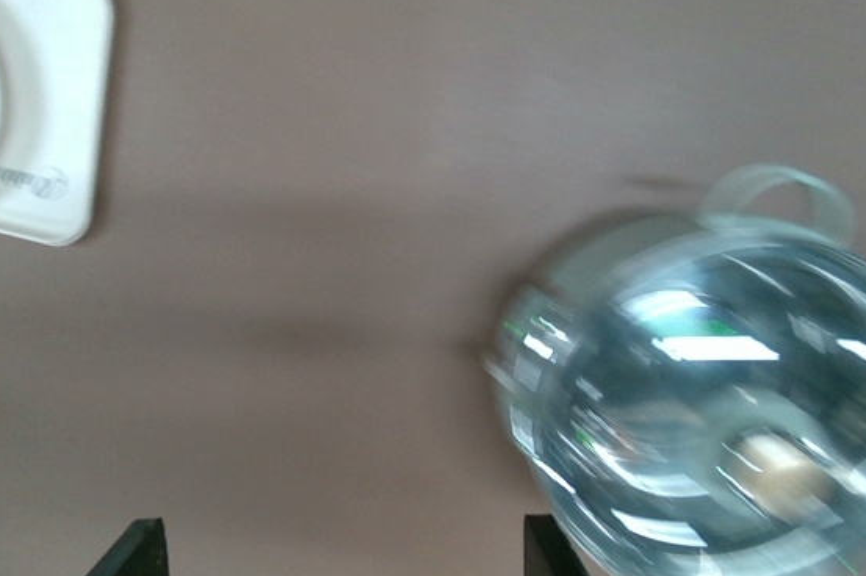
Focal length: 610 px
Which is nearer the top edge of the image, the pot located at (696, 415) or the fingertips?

the pot located at (696, 415)

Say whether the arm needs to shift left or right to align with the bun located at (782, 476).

right

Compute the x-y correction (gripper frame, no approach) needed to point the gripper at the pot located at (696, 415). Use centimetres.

19.4 centimetres to the right, 2.6 centimetres down

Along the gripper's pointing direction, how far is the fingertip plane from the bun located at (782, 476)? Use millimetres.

147 millimetres

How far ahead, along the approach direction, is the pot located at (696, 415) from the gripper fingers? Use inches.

7.3 inches

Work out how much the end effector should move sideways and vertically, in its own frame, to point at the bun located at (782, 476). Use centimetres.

22.2 centimetres to the right, 4.8 centimetres down

